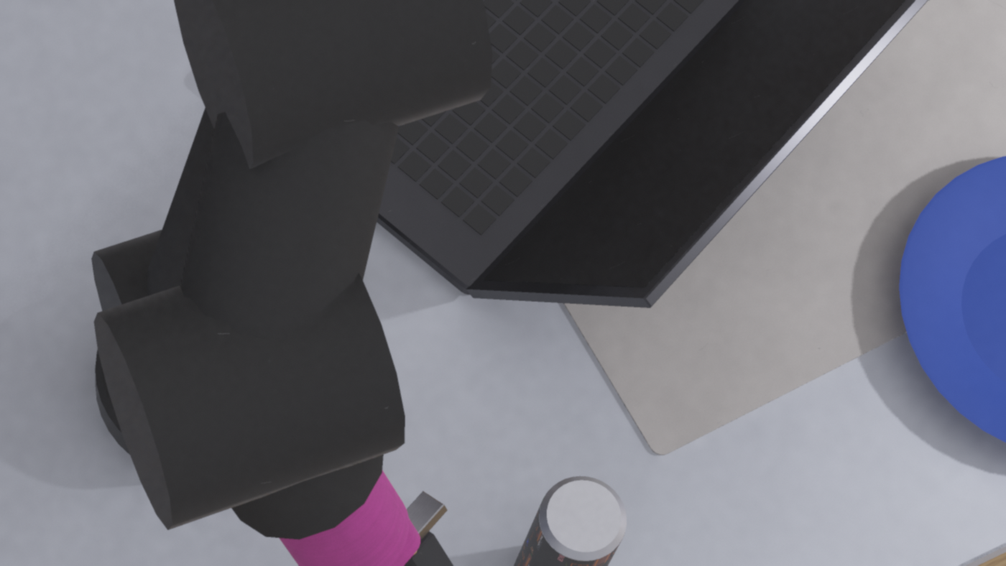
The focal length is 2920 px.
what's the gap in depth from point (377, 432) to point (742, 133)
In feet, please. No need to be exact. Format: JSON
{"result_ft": 2}

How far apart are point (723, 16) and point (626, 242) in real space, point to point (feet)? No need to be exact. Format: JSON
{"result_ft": 1}

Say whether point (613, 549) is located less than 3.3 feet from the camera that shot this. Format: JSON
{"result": false}

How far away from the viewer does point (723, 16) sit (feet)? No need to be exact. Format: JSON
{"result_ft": 7}

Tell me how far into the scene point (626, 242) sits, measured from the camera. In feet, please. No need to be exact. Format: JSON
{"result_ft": 6}

